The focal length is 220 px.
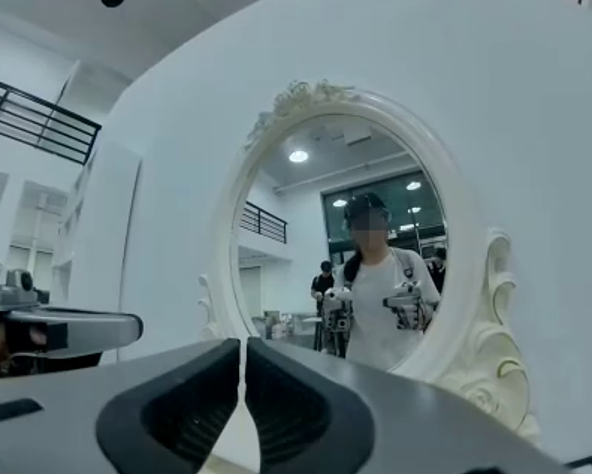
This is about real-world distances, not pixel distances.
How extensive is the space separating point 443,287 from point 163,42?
520.3 centimetres

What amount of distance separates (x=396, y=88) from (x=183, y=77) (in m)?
1.171

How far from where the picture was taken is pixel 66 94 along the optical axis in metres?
2.229

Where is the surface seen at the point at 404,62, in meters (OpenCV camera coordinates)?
(0.259, -0.382, 0.418)

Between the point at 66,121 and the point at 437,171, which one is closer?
the point at 437,171

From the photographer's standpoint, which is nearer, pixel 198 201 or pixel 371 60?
pixel 371 60

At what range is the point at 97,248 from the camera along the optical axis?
0.776 m

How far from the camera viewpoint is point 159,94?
1131mm

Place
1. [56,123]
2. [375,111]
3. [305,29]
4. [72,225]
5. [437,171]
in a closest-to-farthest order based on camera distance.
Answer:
[437,171], [375,111], [305,29], [72,225], [56,123]

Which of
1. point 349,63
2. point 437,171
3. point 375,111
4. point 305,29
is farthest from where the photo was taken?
point 305,29

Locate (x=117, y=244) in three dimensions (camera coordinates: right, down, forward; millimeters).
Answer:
(-839, 43, 861)

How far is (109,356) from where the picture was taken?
742 mm

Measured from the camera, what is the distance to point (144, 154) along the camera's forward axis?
3.292ft

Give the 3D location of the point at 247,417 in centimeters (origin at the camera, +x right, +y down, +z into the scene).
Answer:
(-8.7, 38.7, 40.1)

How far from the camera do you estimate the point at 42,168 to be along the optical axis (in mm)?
1641

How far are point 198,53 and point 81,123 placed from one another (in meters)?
2.963

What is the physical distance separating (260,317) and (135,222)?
0.817 metres

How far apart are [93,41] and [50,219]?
3.346 metres

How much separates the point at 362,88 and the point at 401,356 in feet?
1.676

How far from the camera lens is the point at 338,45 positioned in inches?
20.12

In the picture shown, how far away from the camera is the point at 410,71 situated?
0.409 m

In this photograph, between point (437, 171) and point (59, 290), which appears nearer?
point (437, 171)

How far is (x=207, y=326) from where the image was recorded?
0.501m
